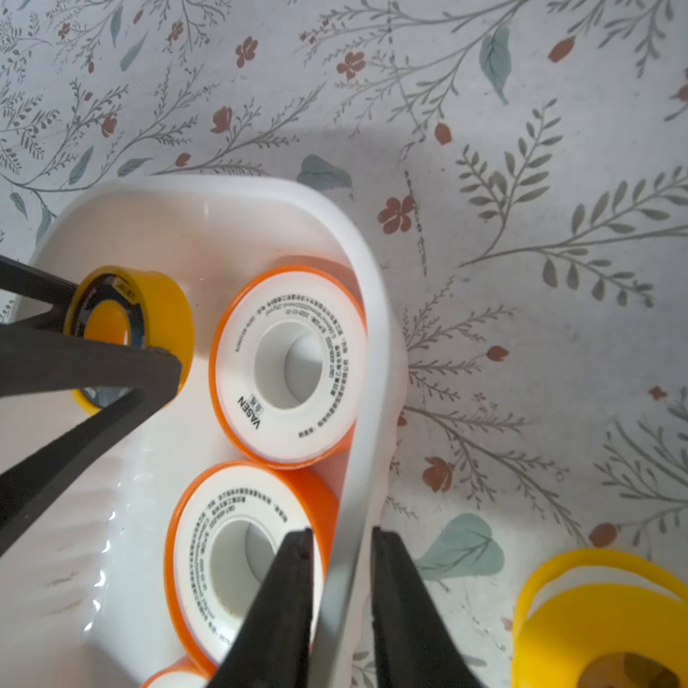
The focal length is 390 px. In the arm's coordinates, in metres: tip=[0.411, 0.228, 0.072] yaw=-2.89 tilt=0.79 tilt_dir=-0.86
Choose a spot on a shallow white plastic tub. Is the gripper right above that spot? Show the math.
Shallow white plastic tub: pixel (61, 620)
Where the gripper would land: (342, 556)
Gap right in the image: about -0.172 m
Gap up in the image: about -0.057 m
Image right, in the arm's axes = (cos(yaw), sin(yaw)) = (cos(-2.89), sin(-2.89)) = (-0.969, -0.249)
Image up, in the arm's axes = (-sin(yaw), cos(yaw)) = (0.249, -0.969)
Move = gap right * image right + gap up * image up = -0.172 * (-0.969, -0.249) + (-0.057) * (0.249, -0.969) = (0.152, 0.098) m
New position = tip + move = (0.411, 0.228) + (0.152, 0.098) = (0.563, 0.326) m
Length of the move = sqrt(0.152^2 + 0.098^2) = 0.181 m
Lined up (within 0.02 m)? 0.181 >= 0.02, so no
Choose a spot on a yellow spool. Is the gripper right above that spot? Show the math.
Yellow spool: pixel (129, 307)
Where the gripper would land: (342, 556)
Gap right in the image: about -0.078 m
Gap up in the image: about 0.066 m
Image right, in the arm's axes = (cos(yaw), sin(yaw)) = (cos(-2.89), sin(-2.89)) = (-0.969, -0.249)
Image up, in the arm's axes = (-sin(yaw), cos(yaw)) = (0.249, -0.969)
Move = gap right * image right + gap up * image up = -0.078 * (-0.969, -0.249) + 0.066 * (0.249, -0.969) = (0.092, -0.045) m
New position = tip + move = (0.411, 0.228) + (0.092, -0.045) = (0.503, 0.183) m
Length of the move = sqrt(0.092^2 + (-0.045)^2) = 0.102 m
Lined up (within 0.02 m)? 0.102 >= 0.02, so no
